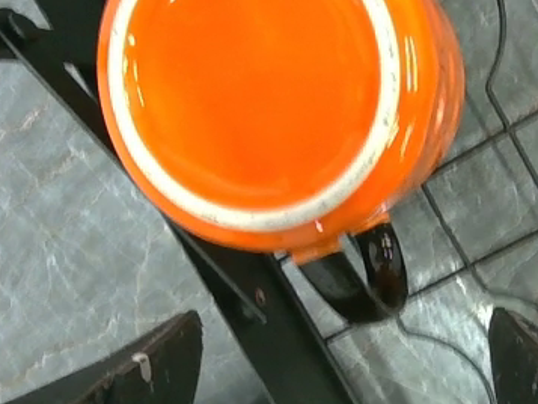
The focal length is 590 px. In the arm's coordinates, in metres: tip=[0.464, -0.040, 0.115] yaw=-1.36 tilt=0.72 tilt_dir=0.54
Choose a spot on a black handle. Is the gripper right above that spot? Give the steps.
Black handle: at (377, 300)
Where the gripper would land: (358, 297)
Gap right in the picture ~ 0.003 m
Gap up in the picture ~ -0.003 m
Picture right, in the arm's axes = (cos(yaw), sin(yaw)) = (cos(-1.36), sin(-1.36)) = (0.209, -0.978)
Picture up, in the arm's axes = (-sin(yaw), cos(yaw)) = (0.978, 0.209)
Move = gap right * picture right + gap up * picture up = 0.003 * (0.209, -0.978) + (-0.003) * (0.978, 0.209) = (-0.002, -0.004) m
Target = tip + move = (0.464, -0.040) + (-0.002, -0.004) = (0.462, -0.044) m
Distance to move = sqrt((-0.002)**2 + (-0.004)**2) = 0.004 m
Lined up (within 0.02 m)? 0.004 < 0.02, so yes
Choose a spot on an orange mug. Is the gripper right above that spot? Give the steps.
Orange mug: at (281, 61)
Where the gripper would land: (358, 297)
Gap right in the picture ~ -0.011 m
Gap up in the picture ~ 0.062 m
Picture right, in the arm's axes = (cos(yaw), sin(yaw)) = (cos(-1.36), sin(-1.36)) = (0.209, -0.978)
Picture up, in the arm's axes = (-sin(yaw), cos(yaw)) = (0.978, 0.209)
Move = gap right * picture right + gap up * picture up = -0.011 * (0.209, -0.978) + 0.062 * (0.978, 0.209) = (0.058, 0.024) m
Target = tip + move = (0.464, -0.040) + (0.058, 0.024) = (0.522, -0.016) m
Distance to move = sqrt(0.058**2 + 0.024**2) = 0.063 m
Lined up (within 0.02 m)? 0.063 >= 0.02, so no
